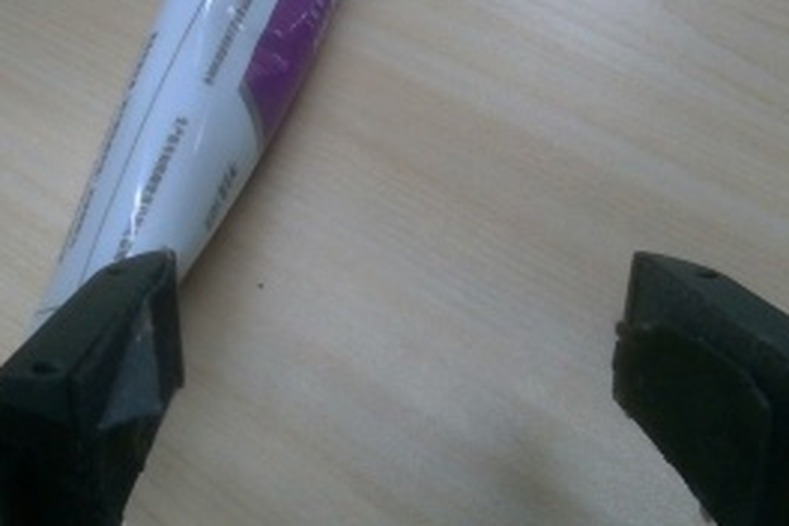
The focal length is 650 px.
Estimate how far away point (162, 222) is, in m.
0.123
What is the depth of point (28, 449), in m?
0.063
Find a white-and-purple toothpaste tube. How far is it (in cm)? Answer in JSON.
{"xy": [231, 43], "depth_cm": 14.2}
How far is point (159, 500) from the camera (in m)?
0.124
